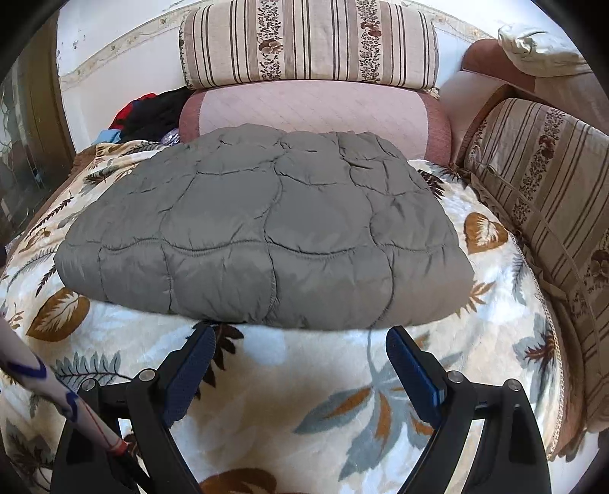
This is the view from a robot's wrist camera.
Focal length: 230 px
Question: Quick one: depth of the grey quilted jacket at [267, 236]? No need to be exact. Write numbers in words.
Answer: Nineteen centimetres

Question: Which has the larger distance to the camera, the spot at [377, 253] or the pink bolster at [316, 110]?
Answer: The pink bolster at [316, 110]

Question: Distance, the grey quilted jacket at [267, 236] to the pink bolster at [316, 110]? No need to be exact. Write numbers in words.
Answer: Forty-eight centimetres

Question: How far does the camera sit from the spot at [243, 309]? No need to be exact. Write numbers in words.
Answer: Twenty centimetres

